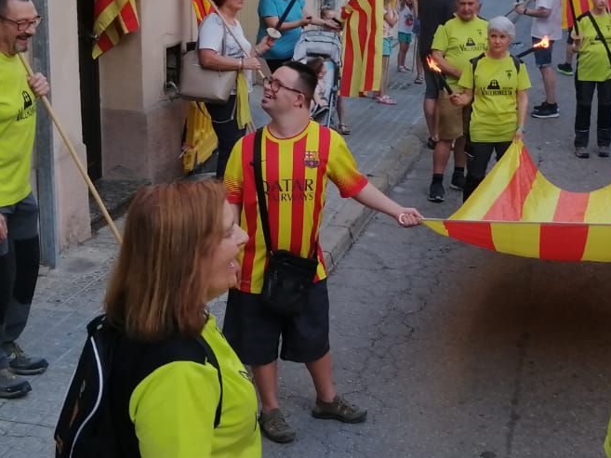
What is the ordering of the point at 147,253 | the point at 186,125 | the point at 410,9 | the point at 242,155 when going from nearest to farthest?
the point at 147,253
the point at 242,155
the point at 186,125
the point at 410,9

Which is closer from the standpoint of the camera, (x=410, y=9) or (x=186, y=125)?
(x=186, y=125)

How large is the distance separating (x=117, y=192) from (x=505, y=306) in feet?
10.4

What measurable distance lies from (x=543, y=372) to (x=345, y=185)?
185 cm

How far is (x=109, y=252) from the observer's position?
7.60 meters

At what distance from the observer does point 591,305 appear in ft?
22.9

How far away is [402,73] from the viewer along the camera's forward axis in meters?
16.3

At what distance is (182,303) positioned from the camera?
2496 mm

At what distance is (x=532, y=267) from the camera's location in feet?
25.6

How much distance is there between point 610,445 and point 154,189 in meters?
1.12

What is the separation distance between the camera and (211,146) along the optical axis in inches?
370

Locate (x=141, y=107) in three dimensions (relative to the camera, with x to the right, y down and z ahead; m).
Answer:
(-1.23, -0.93, 8.93)

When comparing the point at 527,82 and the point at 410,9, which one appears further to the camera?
the point at 410,9

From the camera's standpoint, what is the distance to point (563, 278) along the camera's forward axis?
752 centimetres

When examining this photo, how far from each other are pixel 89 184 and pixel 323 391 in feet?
4.85

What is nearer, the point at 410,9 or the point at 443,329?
the point at 443,329

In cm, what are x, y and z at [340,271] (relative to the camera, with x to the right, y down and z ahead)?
(24, 28, 779)

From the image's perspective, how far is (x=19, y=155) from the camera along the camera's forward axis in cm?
522

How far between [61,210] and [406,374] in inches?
103

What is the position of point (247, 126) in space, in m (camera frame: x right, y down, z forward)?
(-0.43, -0.78, 8.87)

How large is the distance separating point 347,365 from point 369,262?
1.90 meters

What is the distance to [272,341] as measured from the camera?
16.5 ft

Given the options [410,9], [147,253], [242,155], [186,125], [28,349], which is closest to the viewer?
[147,253]
